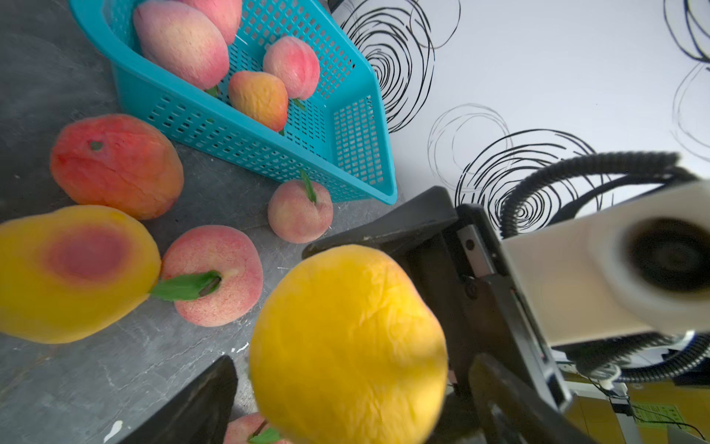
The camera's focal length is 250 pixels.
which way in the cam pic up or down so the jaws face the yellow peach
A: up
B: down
A
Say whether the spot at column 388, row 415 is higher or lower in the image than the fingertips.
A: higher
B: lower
B
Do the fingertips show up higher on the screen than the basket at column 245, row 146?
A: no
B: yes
A
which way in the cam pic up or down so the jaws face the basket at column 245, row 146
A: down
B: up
B
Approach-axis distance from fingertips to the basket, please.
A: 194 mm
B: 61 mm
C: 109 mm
A
